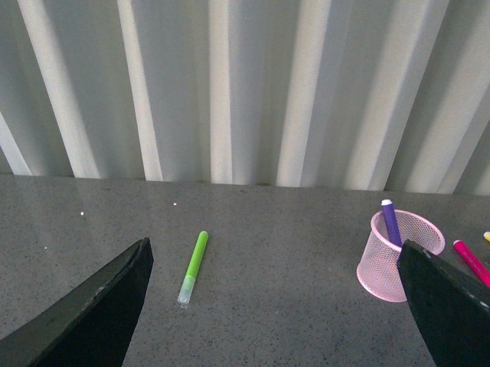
Does the robot need to move its hand up or down, as its camera sees things, to point at the lime-green marker at <186, 290>? Answer: It has to go down to point at the lime-green marker at <186, 290>.
How much farther forward along the gripper's axis is the lime-green marker at <186, 290> than the fingertips (inches)? Answer: Something like 8.1 in.
Which way is the purple pen at <387, 206> from the fingertips, left or right, and how far (inches)? Answer: For the purple pen at <387, 206>: 7.4 in to the right.
From the jaws, how far left or right is the lime-green marker at <186, 290> (inches)? Answer: Approximately 3.4 in to the left.
Moving forward 30 in along where it's aimed, does the hand stay short of the purple pen at <387, 206>? Answer: No.
